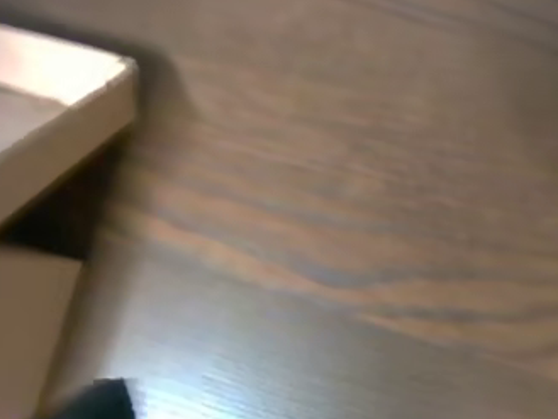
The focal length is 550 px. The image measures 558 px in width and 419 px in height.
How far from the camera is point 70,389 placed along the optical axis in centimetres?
35.9

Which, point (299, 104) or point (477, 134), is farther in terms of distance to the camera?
point (299, 104)

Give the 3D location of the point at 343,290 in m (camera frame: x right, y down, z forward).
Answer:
(0.040, 0.049, 0.331)

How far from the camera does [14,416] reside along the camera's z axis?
13.03 inches

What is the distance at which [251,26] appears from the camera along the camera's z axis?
1.211 ft

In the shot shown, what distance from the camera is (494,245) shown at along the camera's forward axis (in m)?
0.316

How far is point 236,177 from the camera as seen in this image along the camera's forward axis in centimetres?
35.6

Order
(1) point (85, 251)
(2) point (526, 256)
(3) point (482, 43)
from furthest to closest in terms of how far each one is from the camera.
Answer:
(1) point (85, 251) > (3) point (482, 43) > (2) point (526, 256)

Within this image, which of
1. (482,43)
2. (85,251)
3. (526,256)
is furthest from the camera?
(85,251)

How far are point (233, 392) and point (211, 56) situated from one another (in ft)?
0.702

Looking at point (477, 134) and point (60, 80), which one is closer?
point (477, 134)

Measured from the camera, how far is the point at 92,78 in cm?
36.8

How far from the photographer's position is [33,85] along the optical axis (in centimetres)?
38.8

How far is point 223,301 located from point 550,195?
8.26 inches

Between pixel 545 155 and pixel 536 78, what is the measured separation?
0.161 feet

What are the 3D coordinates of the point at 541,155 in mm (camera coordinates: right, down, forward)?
(161, -33, 317)

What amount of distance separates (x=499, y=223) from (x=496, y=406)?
108mm

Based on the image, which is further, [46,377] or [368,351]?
[46,377]

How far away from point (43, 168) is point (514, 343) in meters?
0.274

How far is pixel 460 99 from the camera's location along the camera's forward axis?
33.3 centimetres

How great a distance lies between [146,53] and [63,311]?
17.3 centimetres

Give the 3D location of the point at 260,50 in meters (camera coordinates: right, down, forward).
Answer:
(-0.010, -0.104, 0.366)

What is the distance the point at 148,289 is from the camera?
0.358 metres
